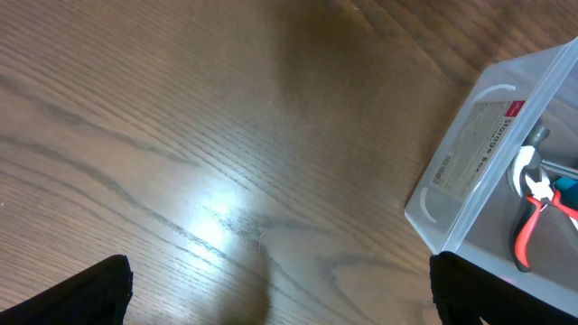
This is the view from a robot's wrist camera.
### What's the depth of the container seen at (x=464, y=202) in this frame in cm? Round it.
19 cm

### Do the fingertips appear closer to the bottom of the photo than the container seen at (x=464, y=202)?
yes

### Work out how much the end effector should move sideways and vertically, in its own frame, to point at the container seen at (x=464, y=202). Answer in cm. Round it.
right by 12 cm, then down by 4 cm

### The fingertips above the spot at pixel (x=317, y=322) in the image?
yes

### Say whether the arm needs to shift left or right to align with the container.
right

